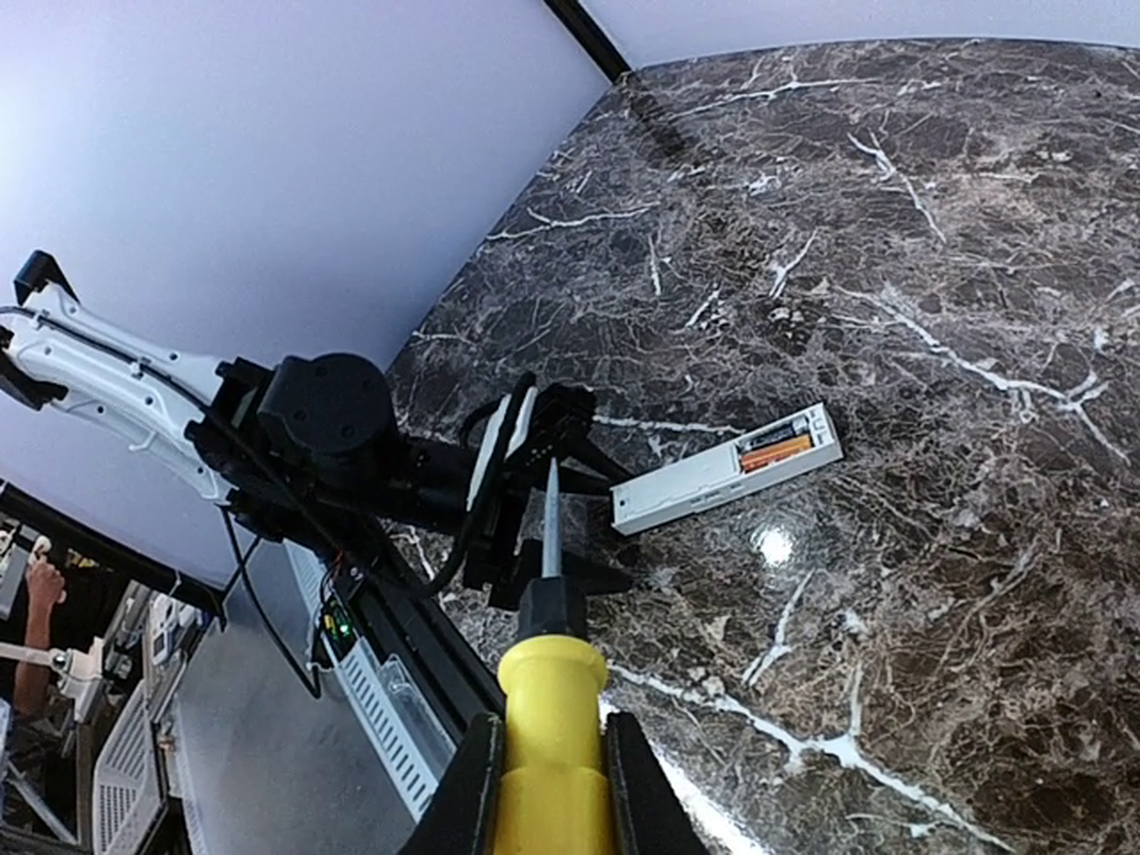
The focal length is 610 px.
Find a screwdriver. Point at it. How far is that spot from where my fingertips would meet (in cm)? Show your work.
Where the fingertips would meet: pixel (555, 738), depth ≈ 9.4 cm
Screwdriver: pixel (553, 675), depth ≈ 9.1 cm
Ahead = object depth − fingertip depth = 9.1 − 9.4 = -0.3 cm
Right of the fingertips ≈ 0.0 cm
Down from the fingertips ≈ -1.3 cm
Straight-line distance = √(ahead² + right² + down²) = √((-0.3)² + 0.0² + (-1.3)²) = 1.3 cm
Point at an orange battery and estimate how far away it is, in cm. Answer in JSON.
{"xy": [786, 449], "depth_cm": 33.3}
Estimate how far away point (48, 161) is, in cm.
48.8
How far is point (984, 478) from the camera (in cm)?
26.7
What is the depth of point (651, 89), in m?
0.73
